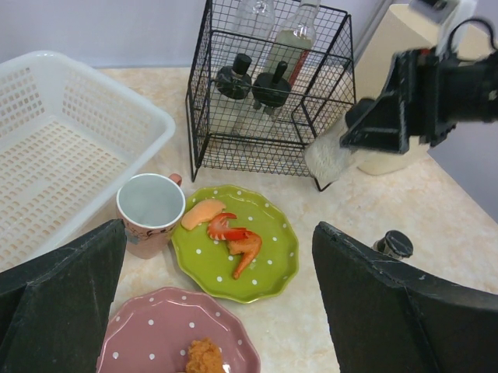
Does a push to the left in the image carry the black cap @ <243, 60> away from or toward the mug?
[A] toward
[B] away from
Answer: A
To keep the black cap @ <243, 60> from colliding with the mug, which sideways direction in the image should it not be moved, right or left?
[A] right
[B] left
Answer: B
